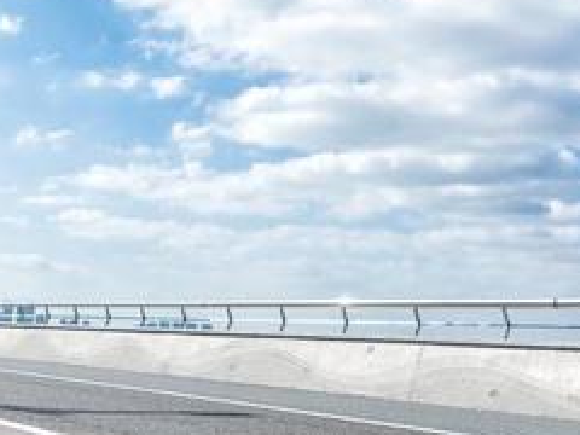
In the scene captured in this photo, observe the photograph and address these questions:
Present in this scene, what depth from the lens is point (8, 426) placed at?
8.60 metres

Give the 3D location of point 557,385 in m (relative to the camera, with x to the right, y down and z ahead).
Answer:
(3.02, 1.92, 13.56)

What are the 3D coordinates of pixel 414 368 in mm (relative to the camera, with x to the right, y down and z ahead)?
(1634, 2026, 15597)

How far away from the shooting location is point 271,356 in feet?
60.4

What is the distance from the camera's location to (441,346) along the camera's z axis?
15.4 meters

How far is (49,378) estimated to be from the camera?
51.9ft

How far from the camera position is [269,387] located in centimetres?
1699

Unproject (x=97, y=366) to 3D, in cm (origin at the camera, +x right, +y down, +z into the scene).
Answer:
(-398, 308, 2307)

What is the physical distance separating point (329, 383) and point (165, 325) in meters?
7.93

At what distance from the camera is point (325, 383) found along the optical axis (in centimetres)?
1707

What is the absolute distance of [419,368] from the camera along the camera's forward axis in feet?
50.9

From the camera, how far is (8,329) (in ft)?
93.9

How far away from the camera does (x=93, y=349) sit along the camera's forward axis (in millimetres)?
24031
